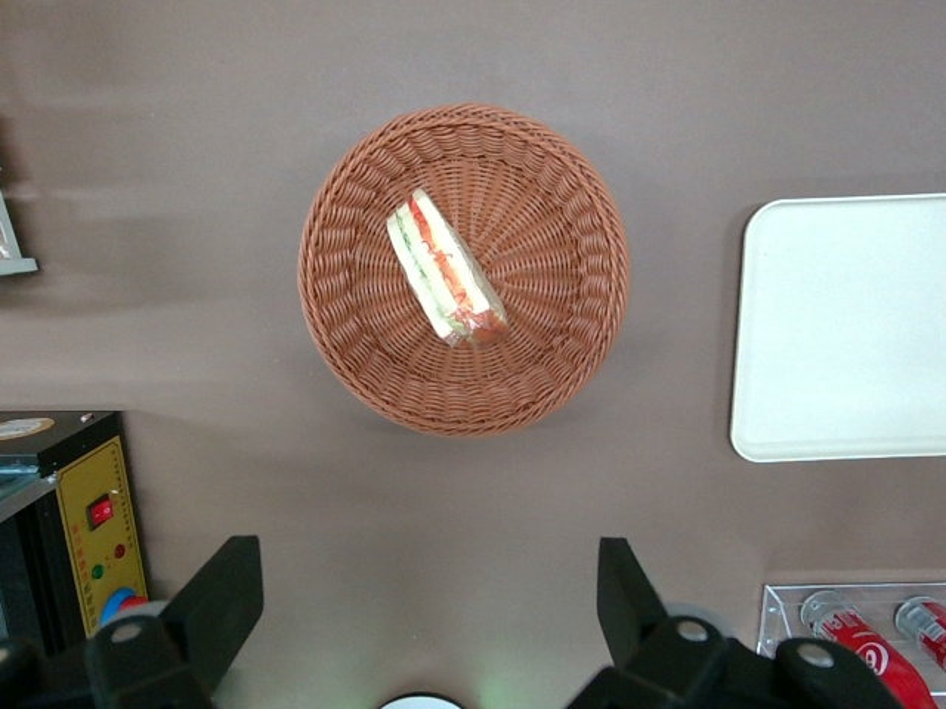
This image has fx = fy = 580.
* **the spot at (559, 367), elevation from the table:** 36 mm
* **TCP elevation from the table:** 415 mm
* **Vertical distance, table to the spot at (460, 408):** 35 mm
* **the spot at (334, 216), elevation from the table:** 44 mm
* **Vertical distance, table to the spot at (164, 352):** 0 mm
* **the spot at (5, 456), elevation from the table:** 115 mm
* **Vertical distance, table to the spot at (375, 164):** 43 mm
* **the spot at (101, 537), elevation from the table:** 65 mm
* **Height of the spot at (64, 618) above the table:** 125 mm
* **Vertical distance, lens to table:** 561 mm
